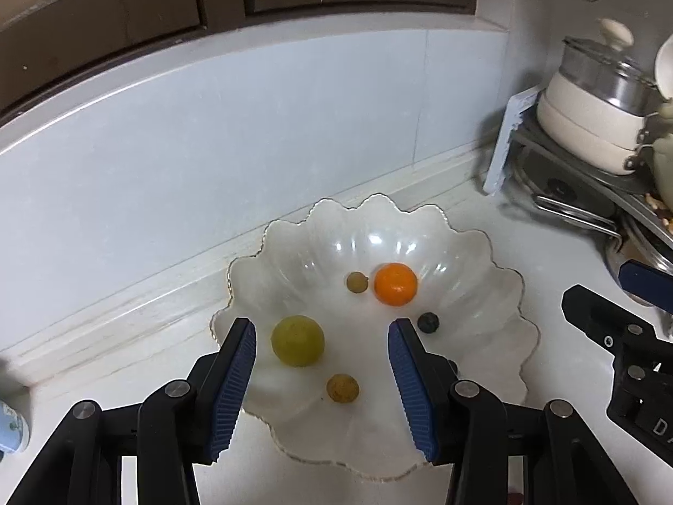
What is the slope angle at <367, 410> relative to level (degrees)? 6°.
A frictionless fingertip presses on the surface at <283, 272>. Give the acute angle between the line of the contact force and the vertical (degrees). 52°.
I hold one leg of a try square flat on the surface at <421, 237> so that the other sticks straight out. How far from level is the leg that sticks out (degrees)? 43°.
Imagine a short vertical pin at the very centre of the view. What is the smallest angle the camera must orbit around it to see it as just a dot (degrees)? 42°.
